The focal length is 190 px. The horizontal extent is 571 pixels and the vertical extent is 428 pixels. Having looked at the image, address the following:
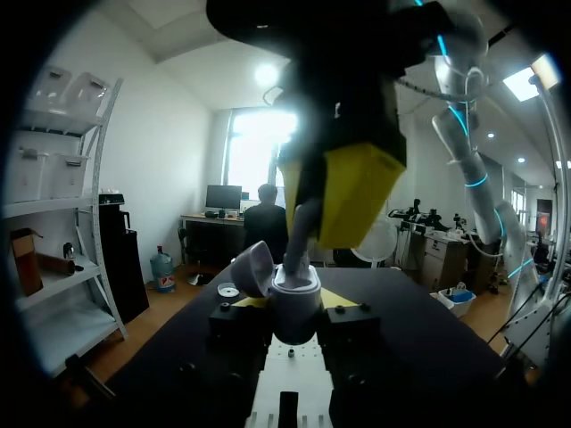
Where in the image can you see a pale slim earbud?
(298, 236)

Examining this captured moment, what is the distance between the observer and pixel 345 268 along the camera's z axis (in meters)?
0.700

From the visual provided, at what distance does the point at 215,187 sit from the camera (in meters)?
2.528

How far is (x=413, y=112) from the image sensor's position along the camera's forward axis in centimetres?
218.7

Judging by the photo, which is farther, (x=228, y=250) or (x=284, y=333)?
(x=228, y=250)

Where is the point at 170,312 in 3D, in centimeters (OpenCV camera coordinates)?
(-106.6, 81.7, 121.8)

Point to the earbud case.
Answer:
(294, 300)

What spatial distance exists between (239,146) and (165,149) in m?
1.279

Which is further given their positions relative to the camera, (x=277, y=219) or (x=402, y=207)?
(x=402, y=207)

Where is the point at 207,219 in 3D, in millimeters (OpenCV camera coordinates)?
(-1044, 18, 2102)

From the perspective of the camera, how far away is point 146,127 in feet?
4.263

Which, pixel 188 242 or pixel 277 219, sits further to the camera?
pixel 188 242

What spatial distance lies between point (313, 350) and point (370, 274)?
1.506 feet

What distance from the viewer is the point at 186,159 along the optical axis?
217.2 cm

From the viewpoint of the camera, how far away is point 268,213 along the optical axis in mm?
1726

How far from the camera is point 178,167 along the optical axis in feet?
6.647

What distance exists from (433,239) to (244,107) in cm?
322.5

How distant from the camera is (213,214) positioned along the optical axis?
7.262 feet

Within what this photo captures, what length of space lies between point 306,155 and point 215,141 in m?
3.212
